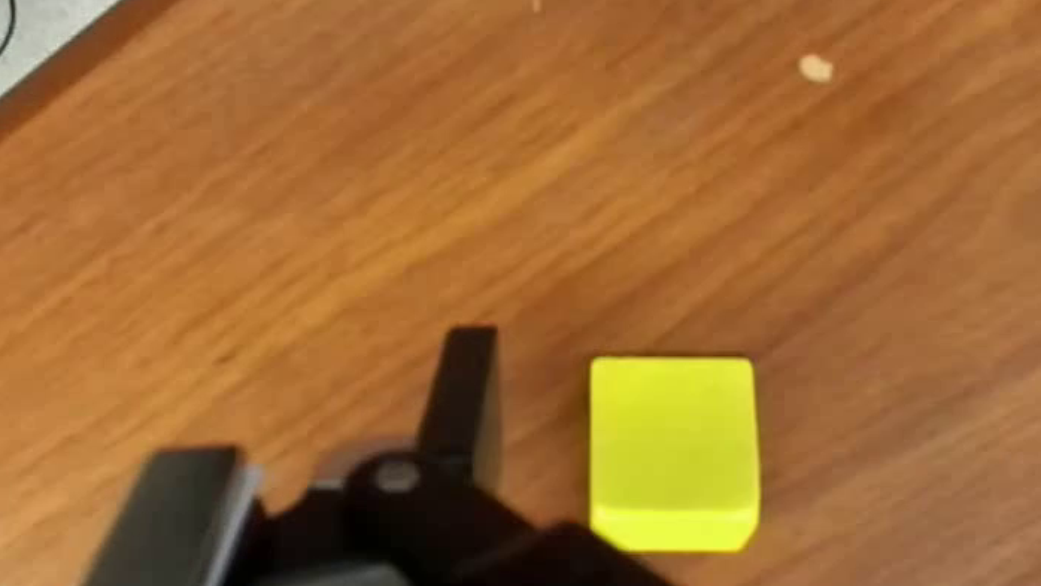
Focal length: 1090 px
The yellow cube is approximately 3.0 cm in width.
In camera coordinates, the yellow cube has a depth of 20.1 cm.
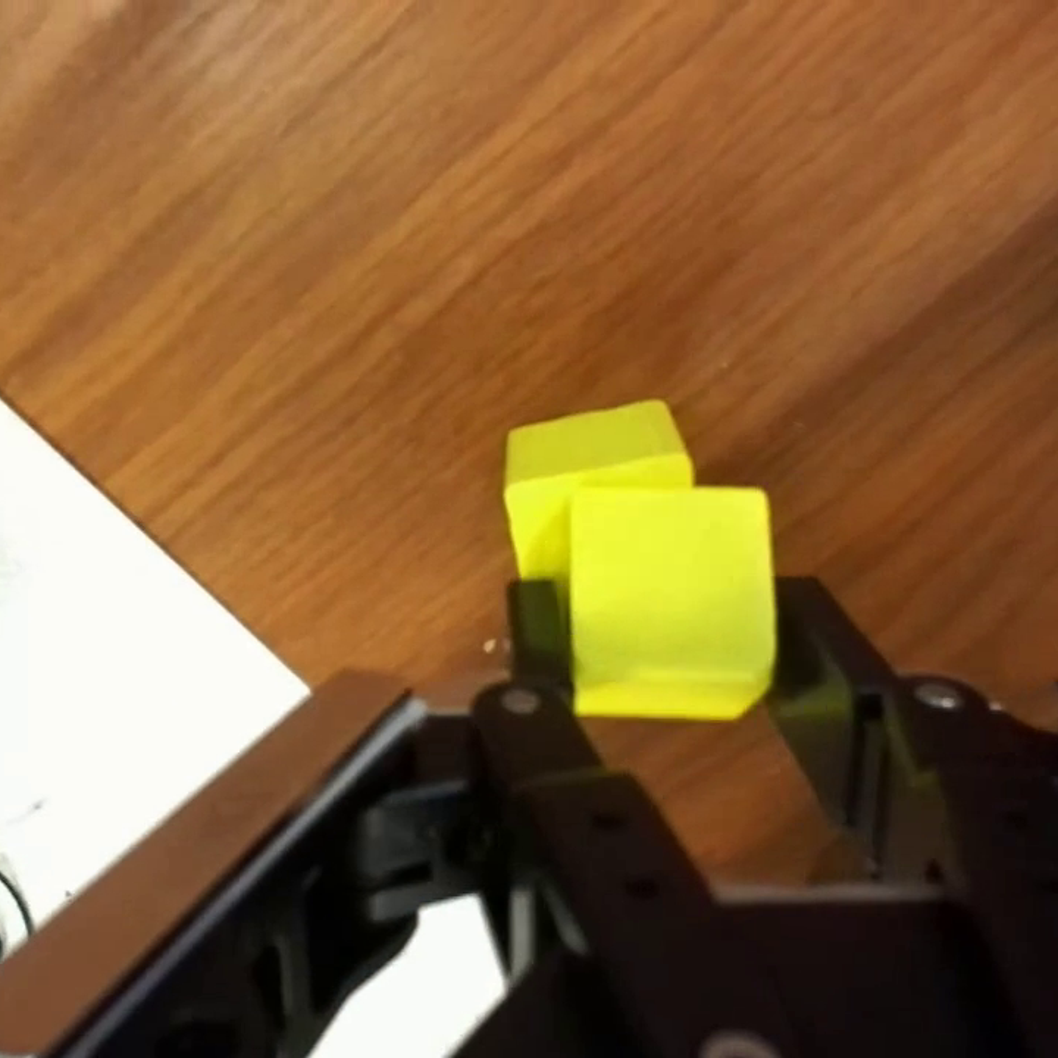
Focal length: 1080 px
In camera coordinates, the yellow cube at (670, 545) has a depth of 16.4 cm.
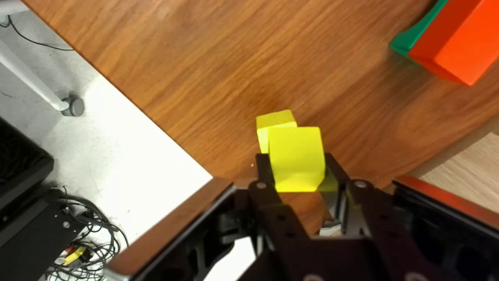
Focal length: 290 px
In camera coordinates, the yellow cube at (276, 119) has a depth of 21.7 cm.
